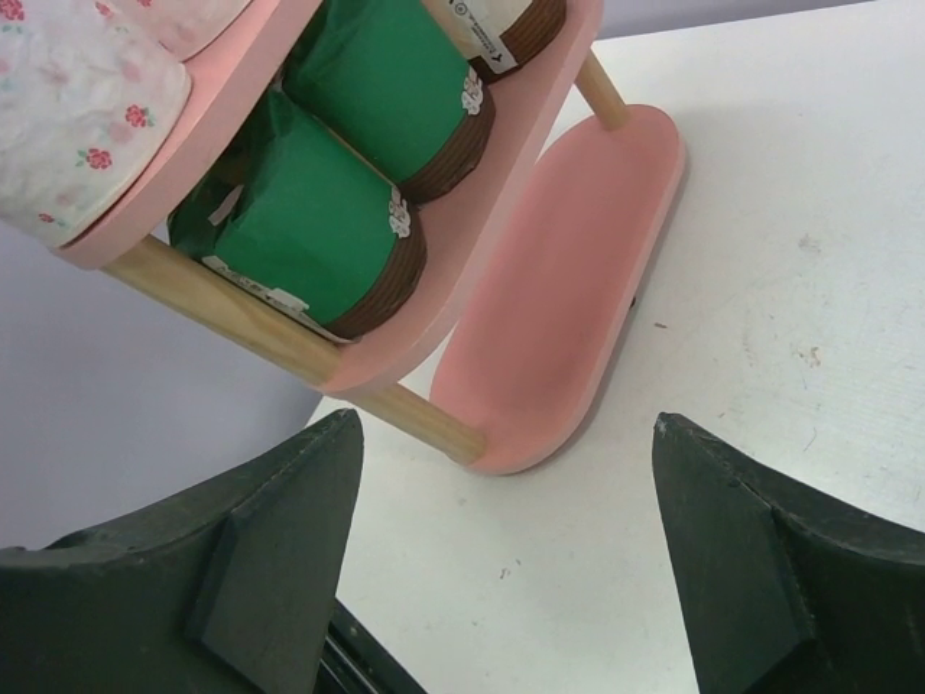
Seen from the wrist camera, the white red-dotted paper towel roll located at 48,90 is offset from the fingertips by 17.5 cm to the left.
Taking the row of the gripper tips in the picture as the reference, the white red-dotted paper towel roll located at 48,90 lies above it.
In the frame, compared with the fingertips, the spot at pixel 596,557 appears lower.
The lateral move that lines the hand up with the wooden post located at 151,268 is 19.1 cm to the left.
